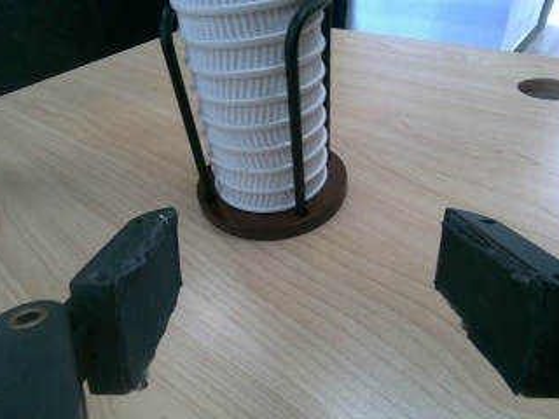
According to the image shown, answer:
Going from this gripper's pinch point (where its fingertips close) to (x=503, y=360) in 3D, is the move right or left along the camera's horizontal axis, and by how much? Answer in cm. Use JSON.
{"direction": "right", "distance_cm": 3.9}

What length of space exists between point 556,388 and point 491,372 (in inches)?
4.23

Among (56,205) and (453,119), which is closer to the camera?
(56,205)

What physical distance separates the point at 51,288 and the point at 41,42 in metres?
1.18

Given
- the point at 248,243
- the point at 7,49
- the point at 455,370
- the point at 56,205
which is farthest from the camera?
the point at 7,49

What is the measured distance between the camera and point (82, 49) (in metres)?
1.20

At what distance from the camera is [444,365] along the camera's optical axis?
170mm

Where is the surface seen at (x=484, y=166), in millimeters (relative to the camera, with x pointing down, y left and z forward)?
(-31, -149, 275)

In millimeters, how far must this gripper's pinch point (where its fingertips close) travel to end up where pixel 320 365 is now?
91

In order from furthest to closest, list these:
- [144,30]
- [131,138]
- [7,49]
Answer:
1. [144,30]
2. [7,49]
3. [131,138]

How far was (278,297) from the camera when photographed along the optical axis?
206 mm

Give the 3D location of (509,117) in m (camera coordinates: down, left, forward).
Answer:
(-0.078, -0.196, 0.324)

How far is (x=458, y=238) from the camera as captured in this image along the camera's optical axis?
9.1 cm

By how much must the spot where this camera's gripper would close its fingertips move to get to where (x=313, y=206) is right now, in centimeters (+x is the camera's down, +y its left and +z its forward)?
(-0.8, -1.4, 12.9)

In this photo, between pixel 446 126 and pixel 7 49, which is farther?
pixel 7 49

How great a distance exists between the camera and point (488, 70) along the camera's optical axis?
0.40 metres

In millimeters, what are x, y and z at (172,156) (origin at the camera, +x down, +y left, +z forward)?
(-46, 93, 329)

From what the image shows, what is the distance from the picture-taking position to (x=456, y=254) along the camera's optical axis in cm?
9.2

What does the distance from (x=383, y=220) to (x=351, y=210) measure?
0.85 inches

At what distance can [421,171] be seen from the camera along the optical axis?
0.28 meters

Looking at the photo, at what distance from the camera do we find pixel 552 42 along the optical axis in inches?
75.78

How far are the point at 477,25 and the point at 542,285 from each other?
1827 millimetres

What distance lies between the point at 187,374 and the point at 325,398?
0.07 m

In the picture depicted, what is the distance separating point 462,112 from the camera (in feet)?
1.11

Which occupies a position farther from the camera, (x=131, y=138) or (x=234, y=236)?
(x=131, y=138)

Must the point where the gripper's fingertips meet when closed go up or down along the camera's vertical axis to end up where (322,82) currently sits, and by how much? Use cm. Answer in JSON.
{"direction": "up", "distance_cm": 7.9}

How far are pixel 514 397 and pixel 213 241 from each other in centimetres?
17.4
